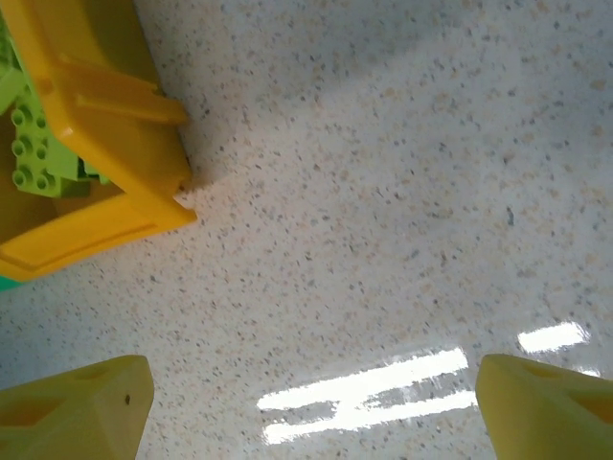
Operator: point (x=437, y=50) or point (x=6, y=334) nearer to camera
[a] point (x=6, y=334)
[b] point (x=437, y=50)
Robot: b
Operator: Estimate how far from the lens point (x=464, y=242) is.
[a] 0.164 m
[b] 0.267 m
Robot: a
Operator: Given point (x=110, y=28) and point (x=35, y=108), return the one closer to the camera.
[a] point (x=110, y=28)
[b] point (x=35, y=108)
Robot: a
